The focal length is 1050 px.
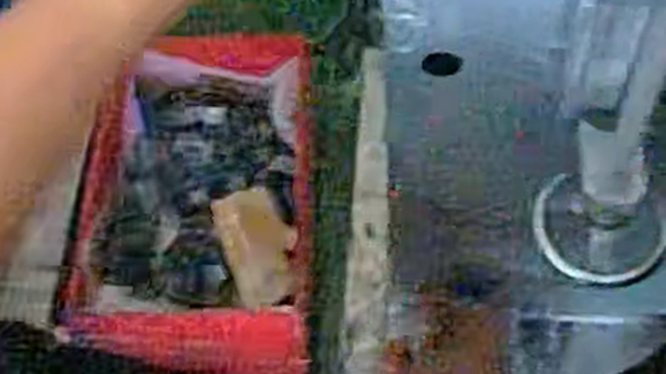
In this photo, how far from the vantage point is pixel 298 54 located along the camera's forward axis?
49.23 inches

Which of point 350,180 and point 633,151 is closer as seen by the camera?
point 633,151

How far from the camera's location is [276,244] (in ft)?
3.820

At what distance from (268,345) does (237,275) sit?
0.362 feet

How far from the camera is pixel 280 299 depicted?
1110mm

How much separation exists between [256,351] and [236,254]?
0.140 meters

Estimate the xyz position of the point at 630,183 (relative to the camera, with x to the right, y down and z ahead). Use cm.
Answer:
(19.5, -0.2, 68.4)

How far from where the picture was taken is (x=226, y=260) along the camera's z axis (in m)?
1.169

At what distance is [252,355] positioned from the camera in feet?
3.471

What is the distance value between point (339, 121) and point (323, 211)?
0.357 ft

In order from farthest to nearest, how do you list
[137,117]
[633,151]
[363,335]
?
[137,117], [363,335], [633,151]

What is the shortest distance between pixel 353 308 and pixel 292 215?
12.7 centimetres

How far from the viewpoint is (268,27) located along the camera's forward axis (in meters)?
1.257

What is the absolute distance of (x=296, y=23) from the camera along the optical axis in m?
1.246

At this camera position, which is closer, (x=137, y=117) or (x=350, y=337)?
(x=350, y=337)

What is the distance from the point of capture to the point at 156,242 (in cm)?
119.6

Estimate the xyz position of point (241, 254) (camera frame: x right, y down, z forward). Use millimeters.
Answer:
(-100, 74, 1163)

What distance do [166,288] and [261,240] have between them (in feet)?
0.389

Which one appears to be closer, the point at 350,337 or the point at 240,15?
the point at 350,337

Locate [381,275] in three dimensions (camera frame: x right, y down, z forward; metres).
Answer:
(0.053, 0.095, 1.145)

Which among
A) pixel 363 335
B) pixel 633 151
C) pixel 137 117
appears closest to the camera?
pixel 633 151

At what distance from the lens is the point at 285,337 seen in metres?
1.076

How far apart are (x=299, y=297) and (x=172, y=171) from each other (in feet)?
0.729
